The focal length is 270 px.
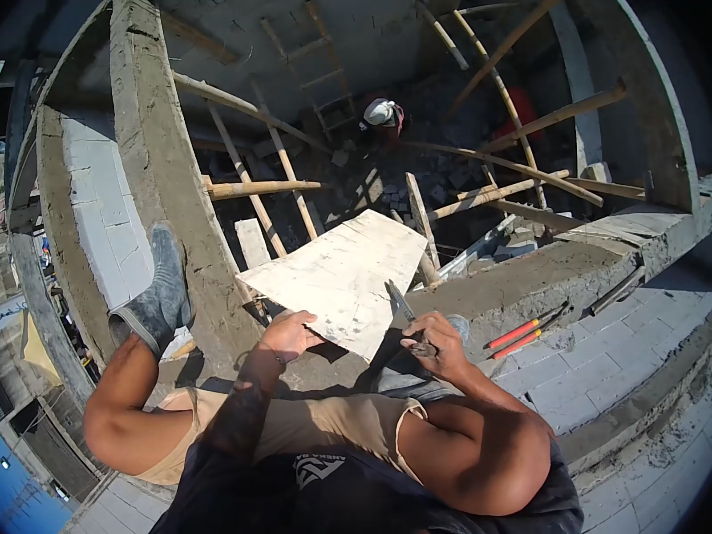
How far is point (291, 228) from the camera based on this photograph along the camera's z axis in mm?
3499

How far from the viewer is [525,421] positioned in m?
0.20

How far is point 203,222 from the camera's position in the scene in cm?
68.0

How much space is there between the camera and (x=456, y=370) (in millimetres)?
375

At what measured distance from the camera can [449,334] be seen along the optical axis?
0.38 m

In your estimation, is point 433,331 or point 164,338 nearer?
point 433,331

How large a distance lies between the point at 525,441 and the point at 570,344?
153.9cm

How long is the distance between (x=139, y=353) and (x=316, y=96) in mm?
2262

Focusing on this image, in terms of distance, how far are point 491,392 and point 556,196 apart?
6.070 ft

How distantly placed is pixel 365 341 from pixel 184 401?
32.6cm

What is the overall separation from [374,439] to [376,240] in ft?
2.26

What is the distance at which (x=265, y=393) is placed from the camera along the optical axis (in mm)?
348

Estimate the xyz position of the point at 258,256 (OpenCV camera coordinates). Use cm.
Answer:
(-31.8, -3.7, 85.7)

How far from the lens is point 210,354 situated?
630 mm

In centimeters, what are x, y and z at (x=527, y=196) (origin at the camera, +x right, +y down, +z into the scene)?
(128.1, -52.7, 169.5)

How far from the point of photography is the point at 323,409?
17.14 inches

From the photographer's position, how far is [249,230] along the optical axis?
2.744 feet

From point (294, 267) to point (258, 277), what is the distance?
0.366ft

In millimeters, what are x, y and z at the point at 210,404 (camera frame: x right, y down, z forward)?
(-225, 216, 344)
